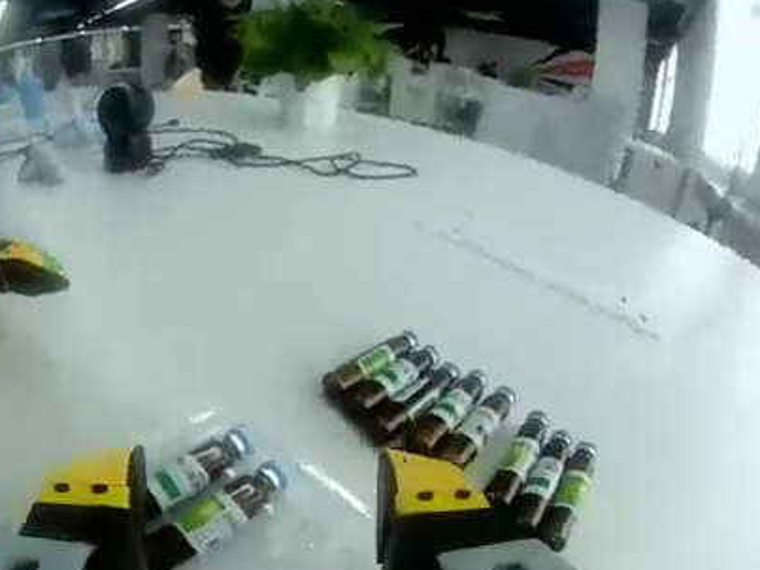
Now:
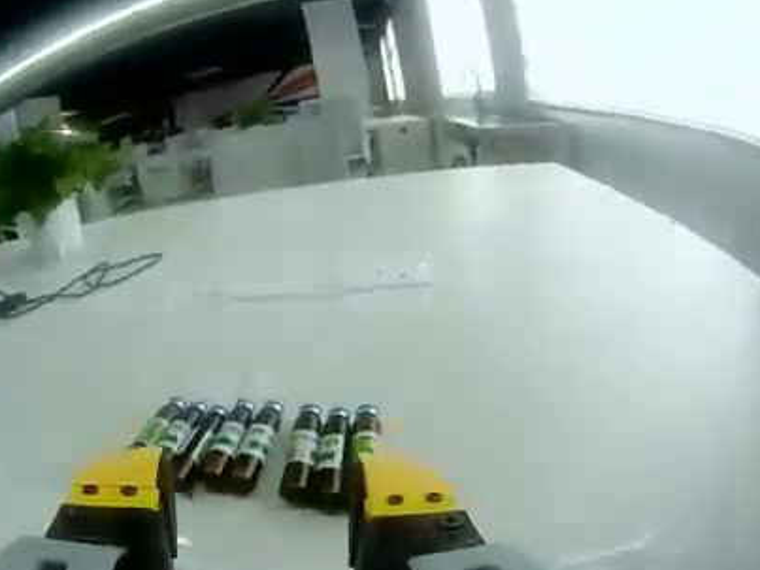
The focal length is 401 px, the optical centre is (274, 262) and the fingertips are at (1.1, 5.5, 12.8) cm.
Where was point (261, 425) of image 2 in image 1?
[489, 410]
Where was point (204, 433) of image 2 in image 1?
[431, 389]
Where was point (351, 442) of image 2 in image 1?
[566, 477]
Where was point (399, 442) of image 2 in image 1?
[596, 492]
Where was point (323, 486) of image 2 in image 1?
[523, 512]
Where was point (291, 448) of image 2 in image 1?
[510, 454]
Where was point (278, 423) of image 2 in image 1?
[504, 416]
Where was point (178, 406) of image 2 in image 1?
[409, 343]
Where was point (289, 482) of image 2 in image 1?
[496, 490]
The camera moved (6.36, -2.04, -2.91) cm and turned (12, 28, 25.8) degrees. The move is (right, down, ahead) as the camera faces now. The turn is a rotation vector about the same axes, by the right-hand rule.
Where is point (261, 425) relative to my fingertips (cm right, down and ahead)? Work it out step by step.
Same point in image 1: (489, 410)
Lens distortion: too large to triangulate
Estimated depth ≈ 23.8 cm
Right of the camera ≈ -0.8 cm
Down from the camera ≈ 10.3 cm
From the fingertips = (right, down, depth) − fingertips = (-0.8, 10.3, 23.8) − (1.1, 5.5, 12.8) = (-1.9, 4.8, 11.0) cm
Between the fingers? no
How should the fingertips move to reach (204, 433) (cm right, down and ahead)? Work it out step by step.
Same point in image 1: (431, 389)
Lens distortion: too large to triangulate
Estimated depth ≈ 24.0 cm
Right of the camera ≈ -4.5 cm
Down from the camera ≈ 11.0 cm
From the fingertips = (right, down, depth) − fingertips = (-4.5, 11.0, 24.0) − (1.1, 5.5, 12.8) = (-5.6, 5.5, 11.2) cm
Between the fingers? no
